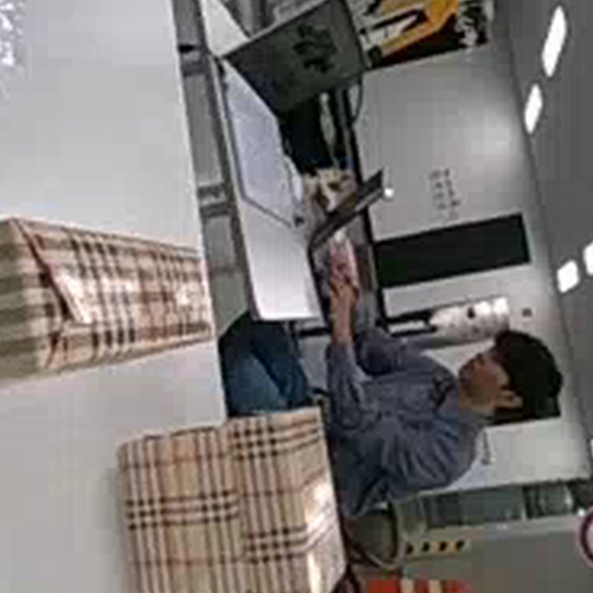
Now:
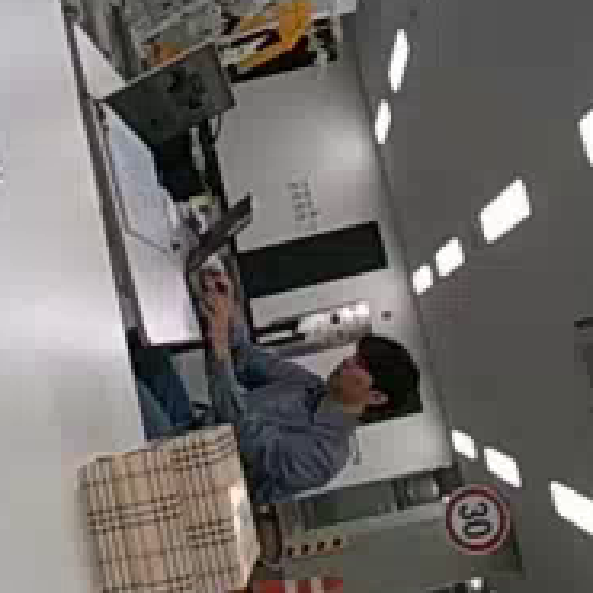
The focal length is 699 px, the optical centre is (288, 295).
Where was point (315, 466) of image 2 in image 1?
[436, 465]
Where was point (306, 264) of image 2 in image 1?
[442, 255]
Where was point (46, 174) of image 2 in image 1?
[115, 93]
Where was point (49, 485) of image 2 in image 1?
[69, 463]
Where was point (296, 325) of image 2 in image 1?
[429, 317]
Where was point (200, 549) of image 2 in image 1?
[259, 564]
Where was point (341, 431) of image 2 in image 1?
[467, 430]
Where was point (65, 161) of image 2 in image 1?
[146, 86]
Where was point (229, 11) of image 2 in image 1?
out of view
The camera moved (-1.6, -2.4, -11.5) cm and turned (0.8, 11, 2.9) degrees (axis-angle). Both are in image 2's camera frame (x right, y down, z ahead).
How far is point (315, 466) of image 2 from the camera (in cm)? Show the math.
Same point in image 1: (436, 465)
Lens distortion: small
Corrected for the turn = (436, 465) rotated by (-0.8, -11, -2.9) degrees = (308, 467)
Disparity in x = 308 - 315 = -7 px, too small to triangulate
Depth ≈ 188.1 cm
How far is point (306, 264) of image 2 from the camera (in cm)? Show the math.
Same point in image 1: (442, 255)
Lens distortion: small
Corrected for the turn = (442, 255) rotated by (-0.8, -11, -2.9) degrees = (303, 261)
Disparity in x = 303 - 306 = -3 px, too small to triangulate
Depth ≈ 851.0 cm
